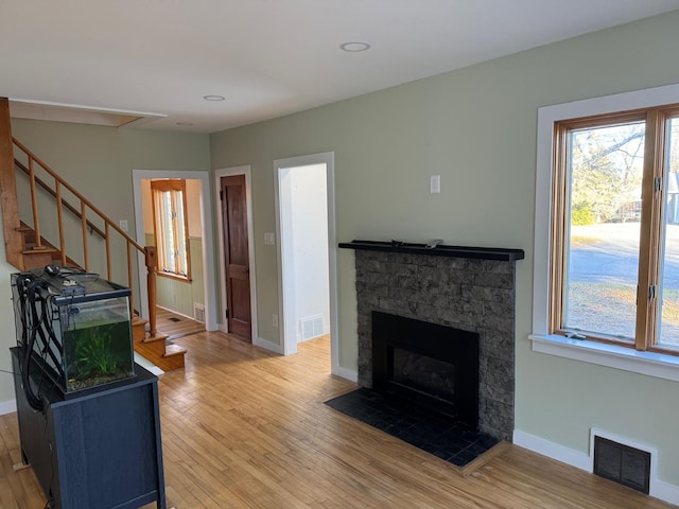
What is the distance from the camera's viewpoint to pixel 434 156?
335 cm

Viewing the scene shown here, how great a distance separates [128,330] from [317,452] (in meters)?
1.50

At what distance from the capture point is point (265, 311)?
5.21 m

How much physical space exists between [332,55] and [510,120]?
1173mm

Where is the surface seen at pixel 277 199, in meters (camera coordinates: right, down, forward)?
(-0.64, -0.57, 4.83)

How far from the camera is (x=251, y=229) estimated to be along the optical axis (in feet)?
17.1

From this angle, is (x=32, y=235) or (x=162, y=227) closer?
(x=32, y=235)

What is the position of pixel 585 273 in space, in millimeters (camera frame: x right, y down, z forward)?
(1468, 111, 2787)

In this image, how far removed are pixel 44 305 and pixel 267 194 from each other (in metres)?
2.98

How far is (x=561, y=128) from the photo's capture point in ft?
9.04

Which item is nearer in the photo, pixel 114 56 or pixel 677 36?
pixel 677 36

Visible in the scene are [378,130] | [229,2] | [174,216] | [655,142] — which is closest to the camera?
[229,2]

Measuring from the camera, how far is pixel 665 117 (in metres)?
2.39

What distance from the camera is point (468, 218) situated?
319 centimetres

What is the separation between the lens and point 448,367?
11.2 feet

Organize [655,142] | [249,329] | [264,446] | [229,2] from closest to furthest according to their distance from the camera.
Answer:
1. [229,2]
2. [655,142]
3. [264,446]
4. [249,329]

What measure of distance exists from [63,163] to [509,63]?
14.0ft

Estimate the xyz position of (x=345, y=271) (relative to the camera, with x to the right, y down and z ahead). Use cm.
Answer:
(5, 16, 416)

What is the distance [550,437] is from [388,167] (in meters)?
2.19

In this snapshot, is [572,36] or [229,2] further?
[572,36]

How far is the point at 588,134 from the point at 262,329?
3.81 meters

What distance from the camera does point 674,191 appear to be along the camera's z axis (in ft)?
7.91

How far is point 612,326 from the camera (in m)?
2.69
